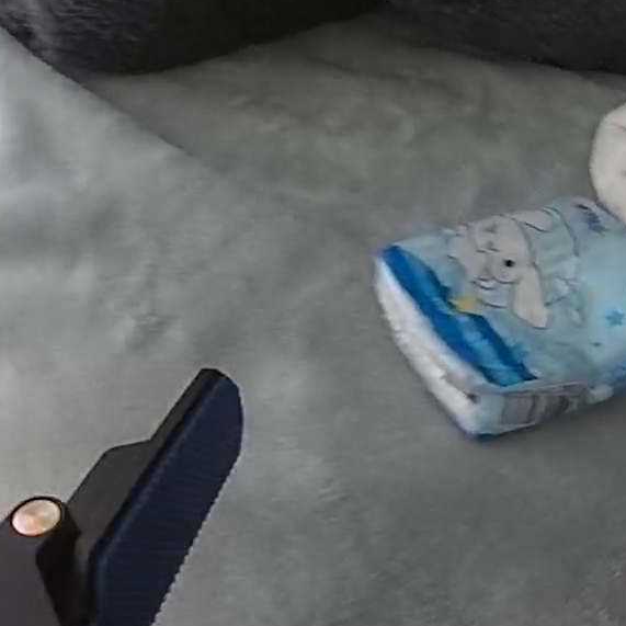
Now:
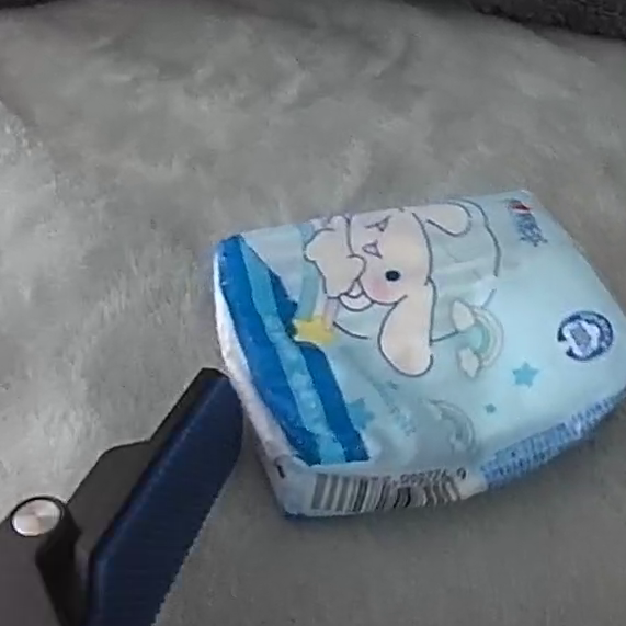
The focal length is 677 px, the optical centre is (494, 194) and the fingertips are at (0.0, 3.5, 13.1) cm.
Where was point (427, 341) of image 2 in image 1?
[543, 305]
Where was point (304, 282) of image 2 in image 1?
[451, 272]
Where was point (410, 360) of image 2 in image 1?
[535, 318]
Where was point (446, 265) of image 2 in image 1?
[542, 253]
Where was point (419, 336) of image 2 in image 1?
[537, 302]
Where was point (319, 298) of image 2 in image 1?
[464, 283]
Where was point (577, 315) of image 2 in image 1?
out of view
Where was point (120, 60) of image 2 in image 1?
[262, 113]
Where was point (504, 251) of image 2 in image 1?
[580, 239]
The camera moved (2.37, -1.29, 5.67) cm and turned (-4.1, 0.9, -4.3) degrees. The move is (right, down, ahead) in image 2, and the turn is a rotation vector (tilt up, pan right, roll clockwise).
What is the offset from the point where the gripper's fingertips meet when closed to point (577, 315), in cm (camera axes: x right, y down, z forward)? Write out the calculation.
Match in image 1: out of view, so can't triangulate
Depth ≈ 13.0 cm
Right of the camera = (x - centre x) × depth / focal length = (577 - 494) × 13.0 / 677 = 1.6 cm
Down from the camera = (y - centre y) × depth / focal length = (315 - 194) × 13.0 / 677 = 2.3 cm
Offset = (right, down, depth) - fingertips = (1.6, 2.3, 13.0) - (0.0, 3.5, 13.1) = (1.6, -1.2, -0.1) cm
Would closing now pinch that exact spot? maybe
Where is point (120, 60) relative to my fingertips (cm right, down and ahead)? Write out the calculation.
Match in image 1: (262, 113)
Lens distortion: too large to triangulate
Depth ≈ 17.2 cm
Right of the camera ≈ -10.9 cm
Down from the camera ≈ -3.9 cm
Offset = (right, down, depth) - fingertips = (-10.9, -3.9, 17.2) - (0.0, 3.5, 13.1) = (-10.9, -7.4, 4.1) cm
Would closing now pinch that exact spot? no
